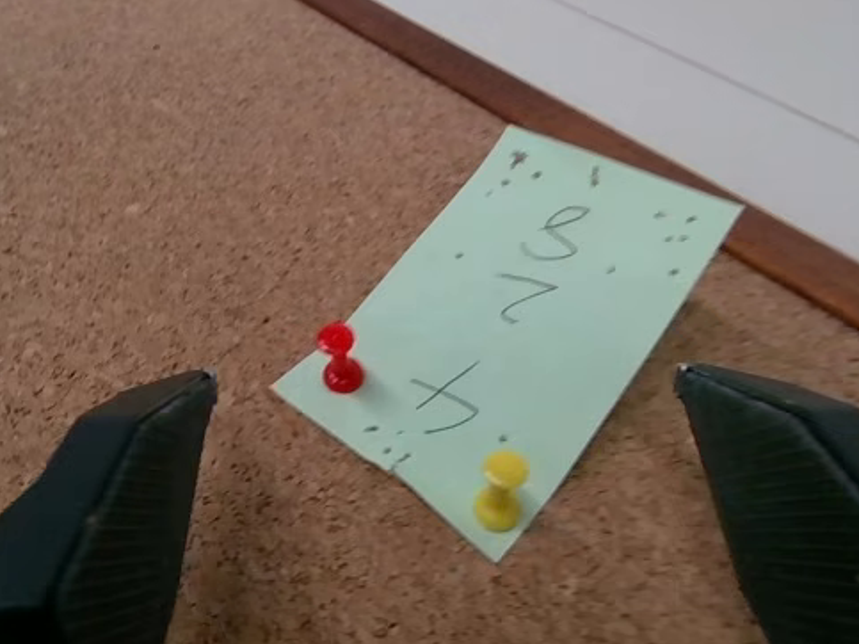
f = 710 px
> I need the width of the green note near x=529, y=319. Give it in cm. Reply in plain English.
The green note near x=529, y=319 measures 5.1cm across.
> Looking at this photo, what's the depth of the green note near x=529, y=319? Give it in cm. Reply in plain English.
The range from the camera to the green note near x=529, y=319 is 13.4cm.
